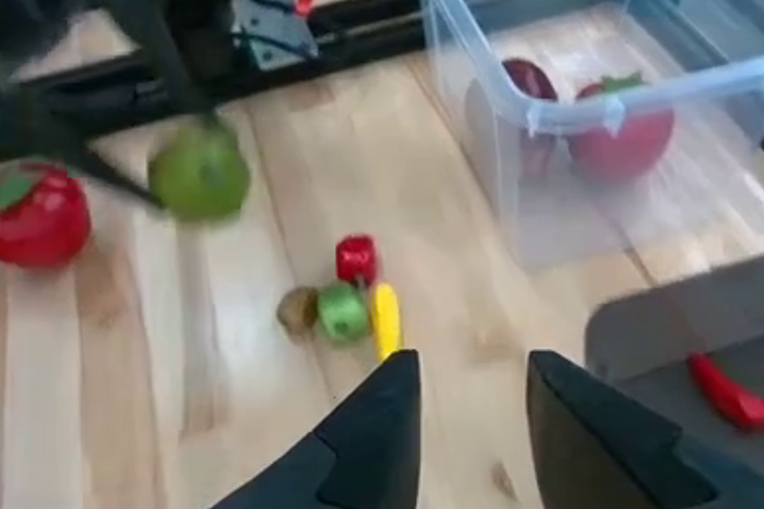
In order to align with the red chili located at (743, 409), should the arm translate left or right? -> Right.
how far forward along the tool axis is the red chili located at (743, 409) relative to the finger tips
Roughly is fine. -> 8 inches.
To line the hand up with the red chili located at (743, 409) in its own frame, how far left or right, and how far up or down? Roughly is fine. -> Right 6 inches / down 5 inches.
